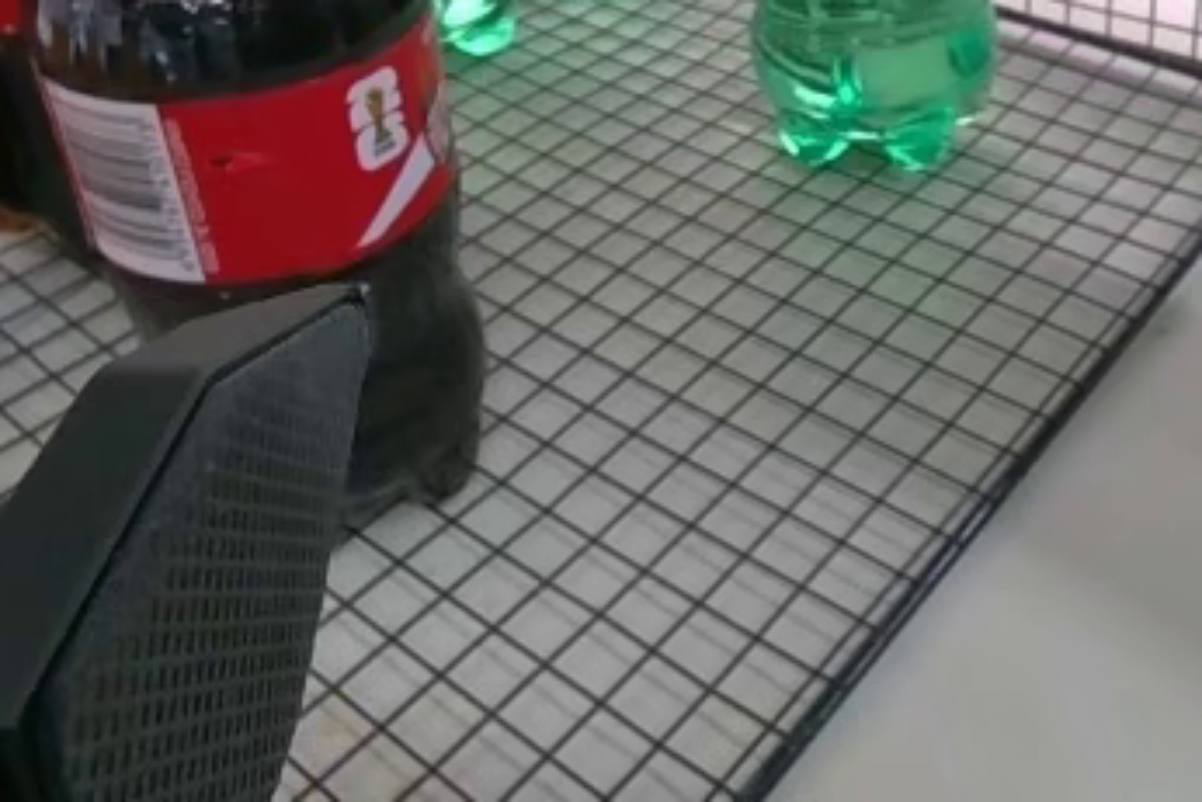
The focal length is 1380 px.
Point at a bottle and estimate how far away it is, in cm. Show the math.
Location: (237, 53)
Edges: (45, 89), (433, 29)
Span in the image = √((433 − 45)² + (89 − 29)²) = 393 px
Real span ≈ 5.8 cm
Depth = focal length × real span ÷ span in the image = 1380 × 5.8 ÷ 393 = 20.4 cm
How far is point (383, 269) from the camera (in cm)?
22.1
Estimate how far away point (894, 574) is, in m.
0.241
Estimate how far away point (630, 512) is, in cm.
25.7
